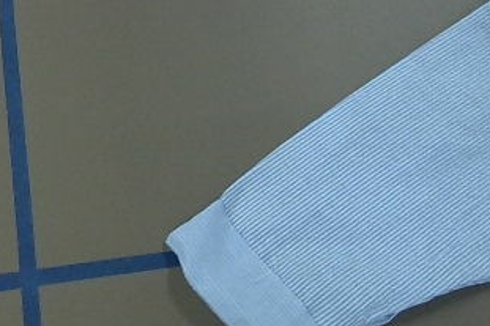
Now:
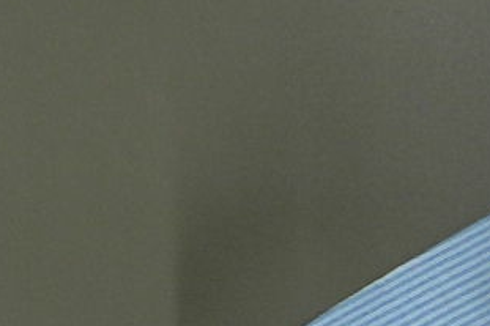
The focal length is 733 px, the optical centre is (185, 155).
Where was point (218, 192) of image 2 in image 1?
[197, 124]
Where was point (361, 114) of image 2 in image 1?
[254, 83]
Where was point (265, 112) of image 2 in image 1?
[212, 88]
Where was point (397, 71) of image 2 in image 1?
[266, 64]
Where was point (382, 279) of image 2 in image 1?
[275, 151]
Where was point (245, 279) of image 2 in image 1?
[215, 158]
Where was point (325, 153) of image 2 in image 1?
[241, 102]
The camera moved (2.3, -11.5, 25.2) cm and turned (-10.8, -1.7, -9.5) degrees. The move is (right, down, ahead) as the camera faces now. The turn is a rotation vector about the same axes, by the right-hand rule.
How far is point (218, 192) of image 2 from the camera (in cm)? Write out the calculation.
In image 1: (197, 124)
Lens distortion: small
With the camera's turn undone = (197, 124) rotated by (10.8, 1.7, 9.5) degrees = (236, -12)
Disparity in y = -12 - 192 = -204 px
Pixels from centre = -12 - 155 = -167 px
Depth = (focal length × move down - pixels from centre × move ahead) / disparity = (733 × (-11.5) - (-167) × 25.2) / (-204) = (-8429.5 - (-4208.4)) / (-204) = -4221.1 / (-204) = 20.7 cm
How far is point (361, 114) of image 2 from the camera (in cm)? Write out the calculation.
In image 1: (254, 83)
Lens distortion: small
With the camera's turn undone = (254, 83) rotated by (10.8, 1.7, 9.5) degrees = (302, -46)
Disparity in y = -46 - 114 = -160 px
Pixels from centre = -46 - 155 = -201 px
Depth = (focal length × move down - pixels from centre × move ahead) / disparity = (733 × (-11.5) - (-201) × 25.2) / (-160) = (-8429.5 - (-5065.2)) / (-160) = -3364.3 / (-160) = 21.0 cm
